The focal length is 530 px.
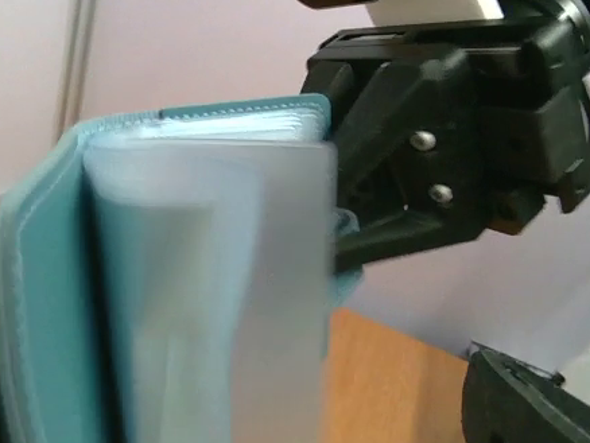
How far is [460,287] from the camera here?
29.72 inches

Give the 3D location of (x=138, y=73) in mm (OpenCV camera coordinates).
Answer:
(-248, -234, 802)

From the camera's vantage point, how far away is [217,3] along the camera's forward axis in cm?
73.5

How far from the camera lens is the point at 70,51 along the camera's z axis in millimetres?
806

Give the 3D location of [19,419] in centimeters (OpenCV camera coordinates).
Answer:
(-3.5, 2.5, 6.6)

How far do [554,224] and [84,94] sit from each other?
726 mm

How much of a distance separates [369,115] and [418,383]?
555mm

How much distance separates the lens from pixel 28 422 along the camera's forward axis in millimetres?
66

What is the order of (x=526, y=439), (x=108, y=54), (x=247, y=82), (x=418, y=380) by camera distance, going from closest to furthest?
(x=526, y=439) → (x=418, y=380) → (x=247, y=82) → (x=108, y=54)

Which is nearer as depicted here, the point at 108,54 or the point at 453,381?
the point at 453,381

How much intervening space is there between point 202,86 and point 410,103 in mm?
662

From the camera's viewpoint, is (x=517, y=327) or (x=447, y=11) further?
(x=517, y=327)

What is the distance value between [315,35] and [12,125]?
1.556 feet

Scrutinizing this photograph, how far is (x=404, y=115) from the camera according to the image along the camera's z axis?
16.0cm

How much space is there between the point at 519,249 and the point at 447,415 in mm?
240

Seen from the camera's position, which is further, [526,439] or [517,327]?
[517,327]

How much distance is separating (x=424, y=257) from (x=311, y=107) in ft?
2.02

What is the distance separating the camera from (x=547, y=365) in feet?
2.49

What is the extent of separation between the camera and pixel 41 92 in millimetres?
790

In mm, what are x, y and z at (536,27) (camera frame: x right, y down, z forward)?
(69, -56, 154)

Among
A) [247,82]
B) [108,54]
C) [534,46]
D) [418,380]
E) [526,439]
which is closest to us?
[526,439]

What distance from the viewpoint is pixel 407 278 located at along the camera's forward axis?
770mm

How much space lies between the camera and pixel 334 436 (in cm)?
53.2
